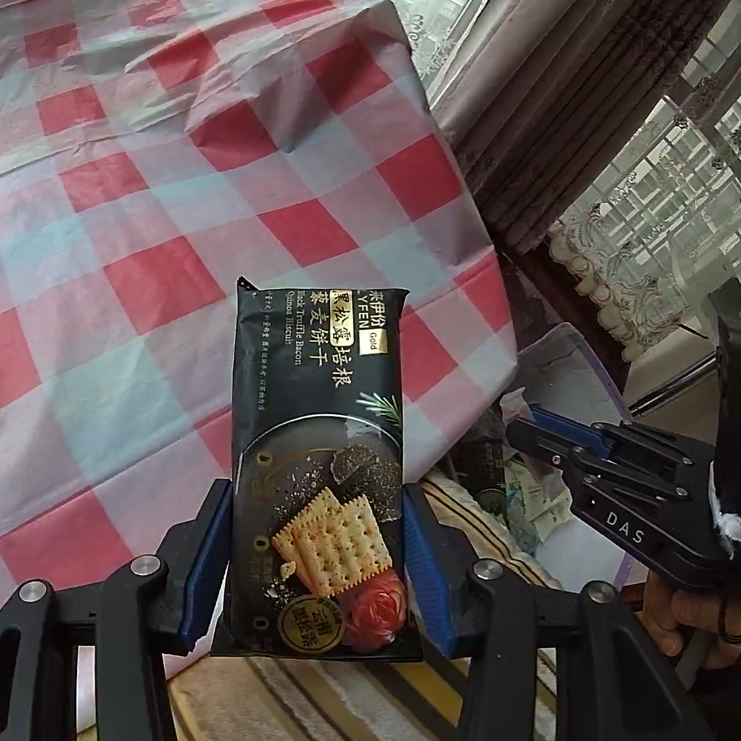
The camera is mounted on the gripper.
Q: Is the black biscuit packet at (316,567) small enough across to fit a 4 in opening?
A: Yes.
